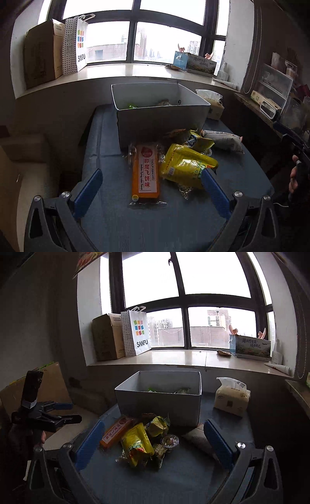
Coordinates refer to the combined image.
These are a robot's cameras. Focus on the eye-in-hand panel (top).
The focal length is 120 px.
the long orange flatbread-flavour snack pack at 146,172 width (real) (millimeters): 54
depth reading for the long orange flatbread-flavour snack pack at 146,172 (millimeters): 241
